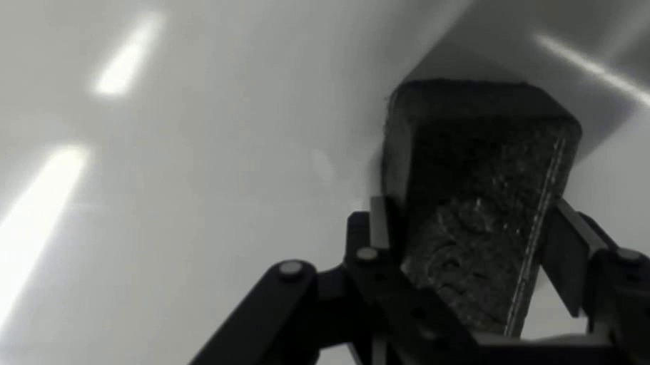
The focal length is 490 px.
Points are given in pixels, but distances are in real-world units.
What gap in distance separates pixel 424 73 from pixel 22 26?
12.7 centimetres

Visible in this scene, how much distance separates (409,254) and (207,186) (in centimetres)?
8.2

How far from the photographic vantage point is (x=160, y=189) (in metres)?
0.186

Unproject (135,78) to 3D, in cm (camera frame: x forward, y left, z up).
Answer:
(16.5, 6.1, 3.4)

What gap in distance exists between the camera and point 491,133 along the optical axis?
134 millimetres

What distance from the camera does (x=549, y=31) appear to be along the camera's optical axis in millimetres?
159

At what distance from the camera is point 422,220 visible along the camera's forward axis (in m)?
0.144

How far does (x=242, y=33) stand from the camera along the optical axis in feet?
0.520

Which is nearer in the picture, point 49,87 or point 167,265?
point 49,87

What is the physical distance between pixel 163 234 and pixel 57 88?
64mm

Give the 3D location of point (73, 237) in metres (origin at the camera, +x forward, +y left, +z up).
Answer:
(0.195, 0.094, -0.020)

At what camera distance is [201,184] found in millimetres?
185

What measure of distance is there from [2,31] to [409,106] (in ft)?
0.414

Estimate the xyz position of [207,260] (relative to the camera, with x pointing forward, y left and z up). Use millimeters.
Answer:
(203, 47, -31)

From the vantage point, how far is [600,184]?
18.8 centimetres

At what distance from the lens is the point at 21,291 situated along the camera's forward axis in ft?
0.678

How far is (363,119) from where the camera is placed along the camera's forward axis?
174mm

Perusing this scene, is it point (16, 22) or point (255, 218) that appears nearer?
point (16, 22)

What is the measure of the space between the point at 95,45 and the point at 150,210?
0.062 m

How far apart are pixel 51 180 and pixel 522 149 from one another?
16.0cm
